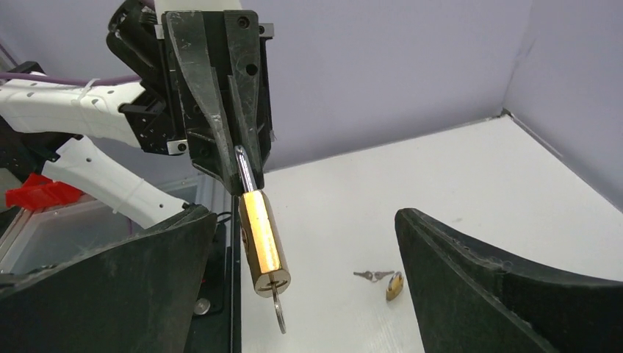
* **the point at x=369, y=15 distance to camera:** 25.3 in.
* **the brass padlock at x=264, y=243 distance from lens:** 5.4 in.
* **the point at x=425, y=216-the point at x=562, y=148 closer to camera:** The point at x=425, y=216.
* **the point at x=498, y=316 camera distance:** 2.7 in.
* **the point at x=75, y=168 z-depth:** 17.3 in.
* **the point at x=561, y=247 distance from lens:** 20.8 in.
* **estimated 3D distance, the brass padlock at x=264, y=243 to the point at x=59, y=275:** 3.2 in.
